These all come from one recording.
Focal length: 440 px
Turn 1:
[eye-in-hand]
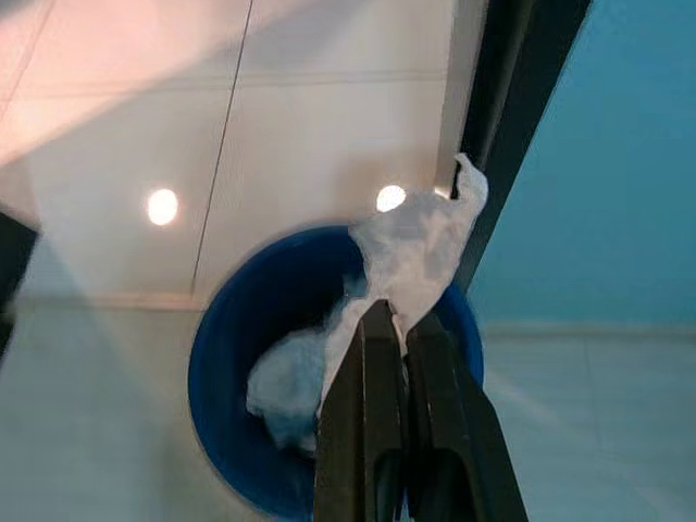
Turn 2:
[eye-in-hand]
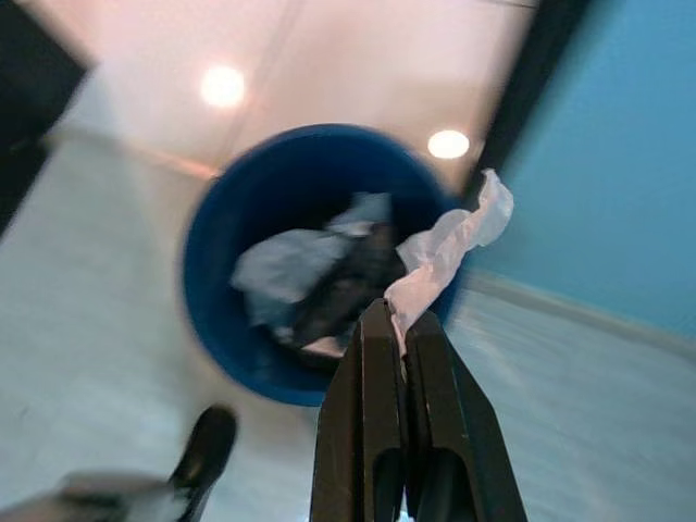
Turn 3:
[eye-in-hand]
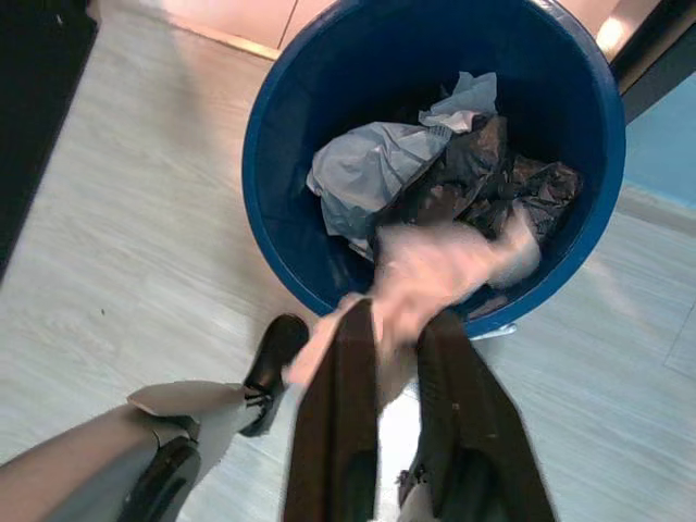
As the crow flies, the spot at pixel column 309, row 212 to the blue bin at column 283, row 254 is 9.7 cm.
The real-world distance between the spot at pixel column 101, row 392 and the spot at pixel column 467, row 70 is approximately 68.5 cm.
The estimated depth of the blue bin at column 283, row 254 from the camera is 36.3 cm.
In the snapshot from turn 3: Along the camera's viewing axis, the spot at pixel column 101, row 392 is 68.6 cm out.
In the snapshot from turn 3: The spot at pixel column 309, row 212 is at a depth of 44.9 cm.
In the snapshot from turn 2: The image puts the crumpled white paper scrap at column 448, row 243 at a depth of 10.4 cm.
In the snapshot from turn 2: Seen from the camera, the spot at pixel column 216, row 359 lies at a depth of 42.4 cm.
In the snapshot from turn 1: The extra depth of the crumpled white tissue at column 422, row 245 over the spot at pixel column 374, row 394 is 4.0 cm.
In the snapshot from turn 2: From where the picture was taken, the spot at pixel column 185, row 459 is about 61.9 cm away.
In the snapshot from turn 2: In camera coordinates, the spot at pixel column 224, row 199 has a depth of 47.2 cm.
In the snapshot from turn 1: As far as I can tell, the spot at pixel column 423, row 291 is 10.2 cm from the camera.
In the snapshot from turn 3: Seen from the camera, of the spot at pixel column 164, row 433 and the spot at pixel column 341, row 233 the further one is the spot at pixel column 341, row 233.
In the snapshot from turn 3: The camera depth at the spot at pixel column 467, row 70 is 41.9 cm.
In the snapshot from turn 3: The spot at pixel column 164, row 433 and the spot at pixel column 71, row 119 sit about 62.2 cm from each other.
